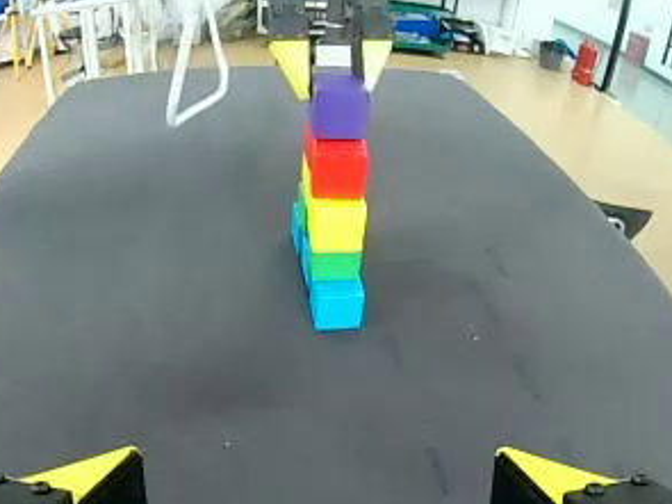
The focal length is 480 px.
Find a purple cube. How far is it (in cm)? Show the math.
Position in the image: (338, 103)
Edge pixels: (310, 106), (370, 106)
Size in the image = 370 - 310 = 60 px
True size ≈ 3.3 cm
Depth = focal length * true size / size in the image = 480 * 3.3 / 60 = 26.4 cm
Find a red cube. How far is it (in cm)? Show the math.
Position in the image: (338, 165)
Edge pixels: (308, 161), (369, 166)
Size in the image = sqrt((369 - 308)^2 + (166 - 161)^2) = 61 px
True size ≈ 3.4 cm
Depth = focal length * true size / size in the image = 480 * 3.4 / 61 = 26.8 cm
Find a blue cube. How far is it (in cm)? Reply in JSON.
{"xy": [338, 302], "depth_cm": 30.4}
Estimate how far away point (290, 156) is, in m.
0.498
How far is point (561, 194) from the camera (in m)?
0.484
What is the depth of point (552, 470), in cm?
8.6
